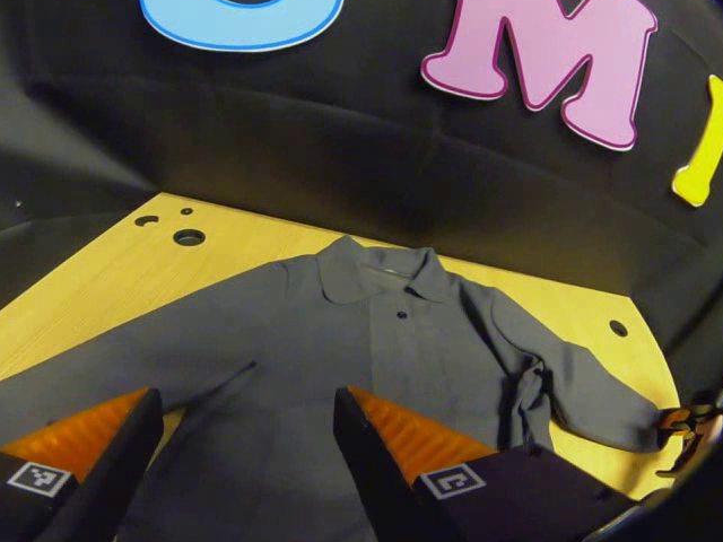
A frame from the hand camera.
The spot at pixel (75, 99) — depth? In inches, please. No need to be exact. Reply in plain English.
Measured from the camera, the spot at pixel (75, 99) is 17 in away.
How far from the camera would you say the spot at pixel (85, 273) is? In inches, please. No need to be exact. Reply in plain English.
The spot at pixel (85, 273) is at a depth of 16 in.
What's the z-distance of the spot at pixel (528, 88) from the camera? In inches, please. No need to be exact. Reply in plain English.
The z-distance from the camera to the spot at pixel (528, 88) is 15 in.
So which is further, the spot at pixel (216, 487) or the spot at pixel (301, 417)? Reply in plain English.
Out of the spot at pixel (216, 487) and the spot at pixel (301, 417), the one further from the camera is the spot at pixel (301, 417).
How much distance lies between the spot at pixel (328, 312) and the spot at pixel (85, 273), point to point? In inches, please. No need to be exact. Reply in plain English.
The distance of the spot at pixel (328, 312) from the spot at pixel (85, 273) is about 14 in.
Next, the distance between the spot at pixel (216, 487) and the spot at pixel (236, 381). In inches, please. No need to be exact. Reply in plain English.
The spot at pixel (236, 381) lies at a distance from the spot at pixel (216, 487) of about 5 in.
